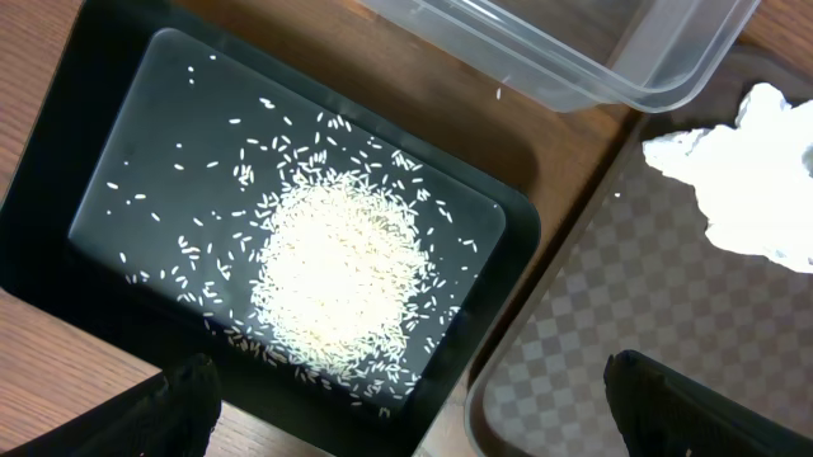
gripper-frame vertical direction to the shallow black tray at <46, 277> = down
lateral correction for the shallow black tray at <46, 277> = left
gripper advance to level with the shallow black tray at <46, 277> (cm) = 14.0
